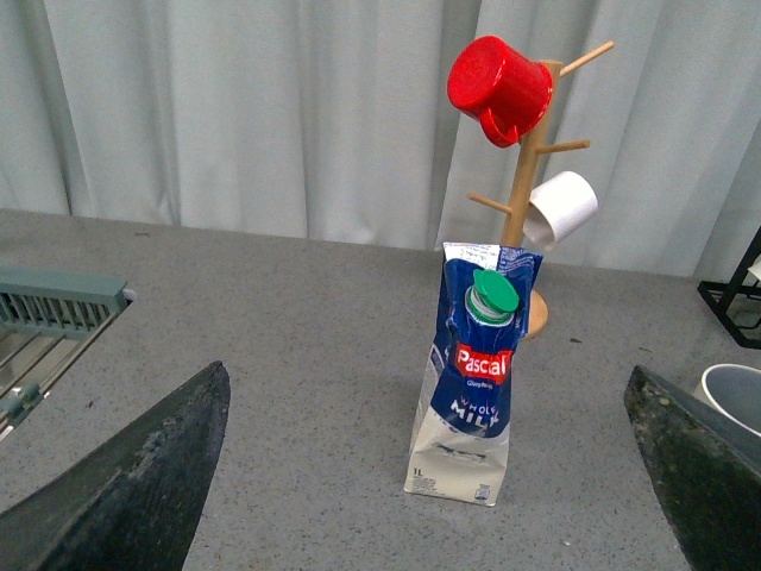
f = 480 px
- Which vertical direction in the frame gets the milk carton near x=460, y=428 over to the red mug?
- Up
- On which side of the milk carton near x=460, y=428 do the gripper's jaws appear in the photo, left or right?
- Left
- Should the gripper move to the right or to the left in order to pull away from the red mug?
- Left
